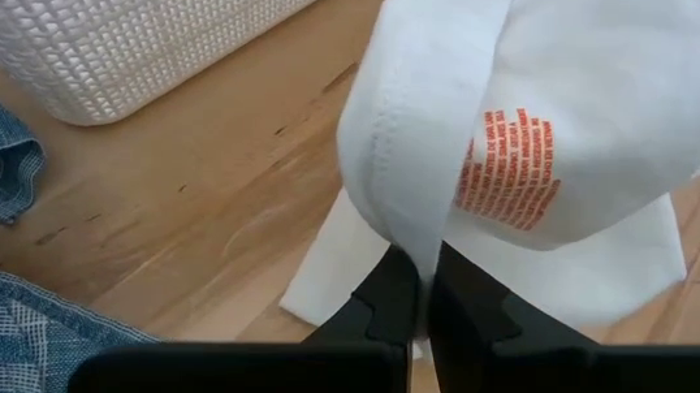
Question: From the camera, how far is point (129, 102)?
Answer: Somewhere near 17.5 cm.

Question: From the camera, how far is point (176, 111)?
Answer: Somewhere near 19.0 cm.

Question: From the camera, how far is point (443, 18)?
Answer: Somewhere near 8.7 cm.

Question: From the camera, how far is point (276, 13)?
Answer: Somewhere near 21.1 cm.

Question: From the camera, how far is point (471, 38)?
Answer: Somewhere near 8.4 cm.

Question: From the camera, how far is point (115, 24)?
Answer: Somewhere near 14.4 cm.

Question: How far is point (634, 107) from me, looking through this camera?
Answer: Its depth is about 8.3 cm.

